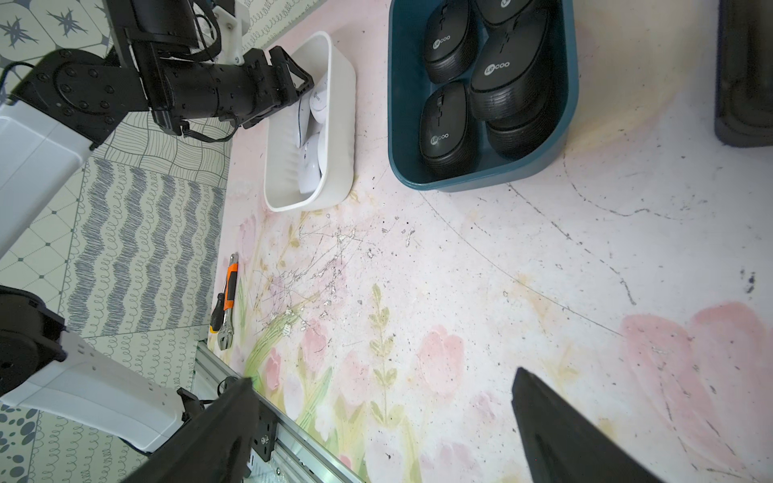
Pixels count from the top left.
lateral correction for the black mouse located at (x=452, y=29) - right
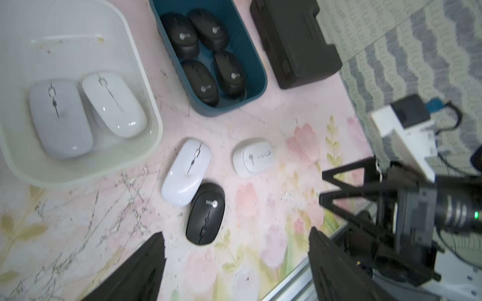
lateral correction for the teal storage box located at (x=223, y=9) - left
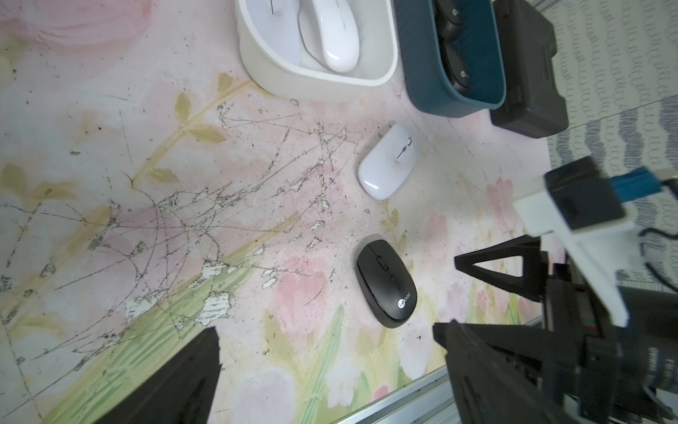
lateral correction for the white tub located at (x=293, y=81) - left
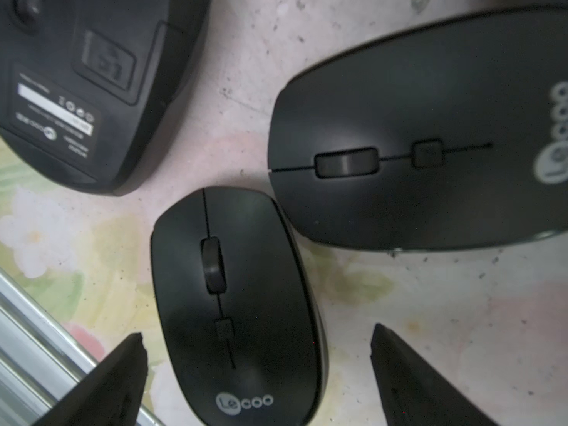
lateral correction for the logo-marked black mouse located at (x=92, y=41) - left
